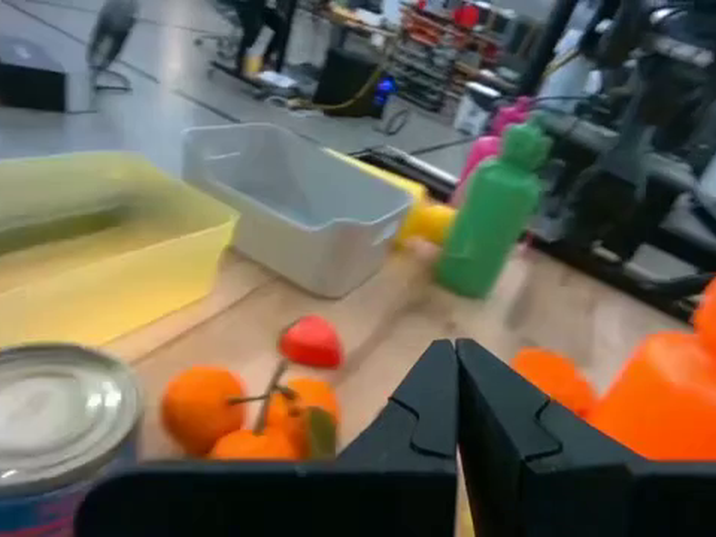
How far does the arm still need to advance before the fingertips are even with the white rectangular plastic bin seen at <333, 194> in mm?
424
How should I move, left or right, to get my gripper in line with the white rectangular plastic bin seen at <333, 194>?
left
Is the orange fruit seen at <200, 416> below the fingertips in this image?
yes
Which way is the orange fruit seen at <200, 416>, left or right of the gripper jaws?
left
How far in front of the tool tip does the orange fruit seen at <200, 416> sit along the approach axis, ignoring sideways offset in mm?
104
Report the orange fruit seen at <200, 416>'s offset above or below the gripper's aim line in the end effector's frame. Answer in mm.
down by 93
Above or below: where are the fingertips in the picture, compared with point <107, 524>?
above
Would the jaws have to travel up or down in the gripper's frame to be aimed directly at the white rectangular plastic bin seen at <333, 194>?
down
